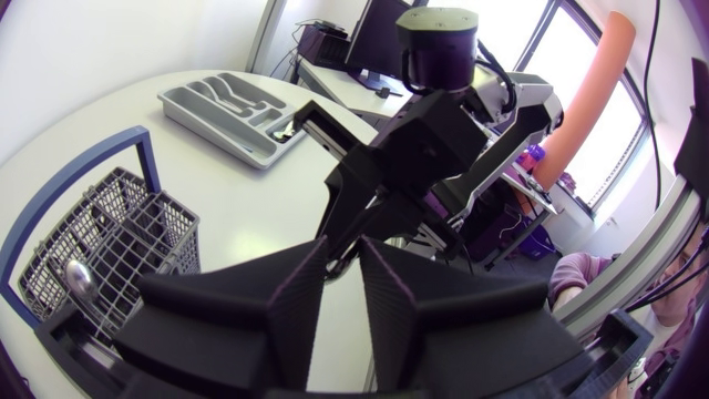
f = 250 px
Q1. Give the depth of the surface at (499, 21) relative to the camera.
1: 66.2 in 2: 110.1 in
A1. 1

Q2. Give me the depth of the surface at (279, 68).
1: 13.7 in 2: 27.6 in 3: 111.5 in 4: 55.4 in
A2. 4

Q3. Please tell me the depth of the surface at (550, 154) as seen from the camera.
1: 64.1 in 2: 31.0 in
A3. 1

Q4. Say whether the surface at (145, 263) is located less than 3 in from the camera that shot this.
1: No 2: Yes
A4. 1

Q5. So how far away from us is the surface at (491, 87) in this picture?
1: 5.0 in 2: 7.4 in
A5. 2

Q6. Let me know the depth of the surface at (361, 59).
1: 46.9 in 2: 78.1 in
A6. 1

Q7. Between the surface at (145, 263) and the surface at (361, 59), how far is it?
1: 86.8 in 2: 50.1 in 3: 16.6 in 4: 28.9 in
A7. 2

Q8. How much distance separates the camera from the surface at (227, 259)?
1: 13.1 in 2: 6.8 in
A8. 1

